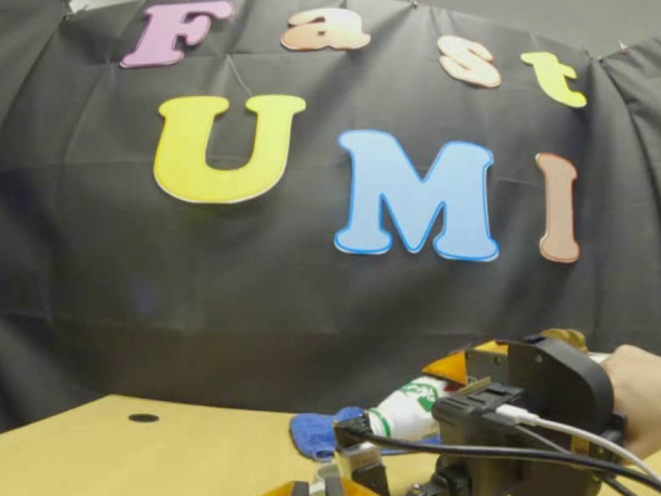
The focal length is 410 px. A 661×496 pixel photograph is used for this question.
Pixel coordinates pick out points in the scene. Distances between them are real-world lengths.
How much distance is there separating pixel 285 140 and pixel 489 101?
0.57m

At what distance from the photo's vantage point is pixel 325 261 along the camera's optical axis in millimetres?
834

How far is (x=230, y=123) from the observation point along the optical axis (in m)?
0.90

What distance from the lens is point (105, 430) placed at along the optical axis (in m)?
0.53

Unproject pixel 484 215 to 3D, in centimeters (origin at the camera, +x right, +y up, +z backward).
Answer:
(35.0, 9.4, -88.1)

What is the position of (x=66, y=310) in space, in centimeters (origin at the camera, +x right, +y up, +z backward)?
(-57.9, -13.3, -74.2)

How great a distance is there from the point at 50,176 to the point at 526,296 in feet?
3.80

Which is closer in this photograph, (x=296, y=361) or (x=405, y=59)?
(x=296, y=361)

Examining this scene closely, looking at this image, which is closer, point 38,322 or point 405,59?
point 38,322

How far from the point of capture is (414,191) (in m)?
0.88

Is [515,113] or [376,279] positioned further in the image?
[515,113]

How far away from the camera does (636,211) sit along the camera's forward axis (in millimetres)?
930

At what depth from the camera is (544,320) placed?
860mm

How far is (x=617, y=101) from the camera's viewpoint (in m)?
1.04

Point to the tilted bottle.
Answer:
[406,407]

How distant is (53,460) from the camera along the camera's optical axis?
360 millimetres

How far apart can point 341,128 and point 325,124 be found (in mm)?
39

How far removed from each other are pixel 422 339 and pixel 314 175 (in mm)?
463

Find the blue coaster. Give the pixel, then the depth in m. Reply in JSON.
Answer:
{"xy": [315, 431], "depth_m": 0.578}
